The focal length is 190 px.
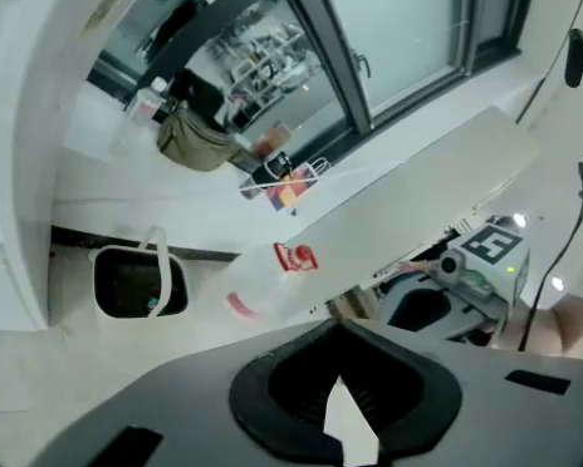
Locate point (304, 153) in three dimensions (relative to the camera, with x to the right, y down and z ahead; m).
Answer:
(0.076, -0.537, 1.220)

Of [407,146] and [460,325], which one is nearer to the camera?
[460,325]

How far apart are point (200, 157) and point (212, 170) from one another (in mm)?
112

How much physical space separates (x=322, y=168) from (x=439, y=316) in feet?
3.059

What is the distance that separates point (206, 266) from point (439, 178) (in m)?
1.291

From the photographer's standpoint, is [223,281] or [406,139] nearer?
[223,281]

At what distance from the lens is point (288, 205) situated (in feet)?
3.305

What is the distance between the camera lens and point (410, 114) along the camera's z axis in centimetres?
88.6

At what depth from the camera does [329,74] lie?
693 millimetres

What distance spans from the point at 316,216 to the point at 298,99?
0.709m

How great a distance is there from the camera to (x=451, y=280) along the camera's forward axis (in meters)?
0.149

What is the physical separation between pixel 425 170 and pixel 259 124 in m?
1.009

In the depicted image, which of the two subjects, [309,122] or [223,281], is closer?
[223,281]

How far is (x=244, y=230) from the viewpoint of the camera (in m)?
0.975

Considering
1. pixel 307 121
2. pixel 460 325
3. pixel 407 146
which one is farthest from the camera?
pixel 307 121

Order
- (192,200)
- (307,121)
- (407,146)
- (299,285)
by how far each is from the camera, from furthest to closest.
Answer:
(307,121), (407,146), (299,285), (192,200)

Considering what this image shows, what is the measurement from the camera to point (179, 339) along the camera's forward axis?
656mm

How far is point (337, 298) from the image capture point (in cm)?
172.3

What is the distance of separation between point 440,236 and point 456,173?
13.96 inches

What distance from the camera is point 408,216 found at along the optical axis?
847 mm

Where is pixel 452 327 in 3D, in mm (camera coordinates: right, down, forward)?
(134, 84, 117)

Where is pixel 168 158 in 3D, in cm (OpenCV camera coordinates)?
(-40.8, -23.6, 56.8)

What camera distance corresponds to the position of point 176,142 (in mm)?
516
